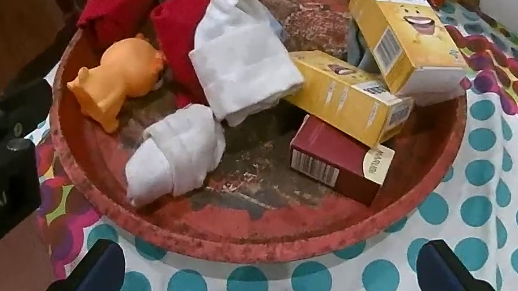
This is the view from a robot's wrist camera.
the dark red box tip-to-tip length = 61 mm
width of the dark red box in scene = 34 mm
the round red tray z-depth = 222 mm
